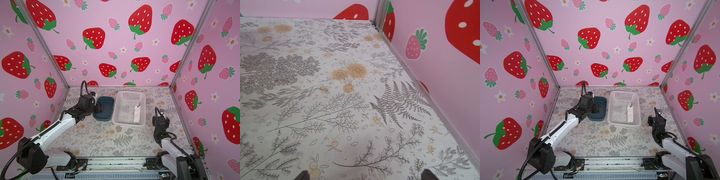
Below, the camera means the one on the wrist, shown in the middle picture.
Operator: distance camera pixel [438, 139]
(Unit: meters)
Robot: 0.238
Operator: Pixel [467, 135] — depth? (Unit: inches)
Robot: 11.4
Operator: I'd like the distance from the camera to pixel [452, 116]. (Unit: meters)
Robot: 0.320
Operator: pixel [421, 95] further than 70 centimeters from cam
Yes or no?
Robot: No.
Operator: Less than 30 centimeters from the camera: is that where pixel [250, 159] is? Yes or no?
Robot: Yes.
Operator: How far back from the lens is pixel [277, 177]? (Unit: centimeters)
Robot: 17.2
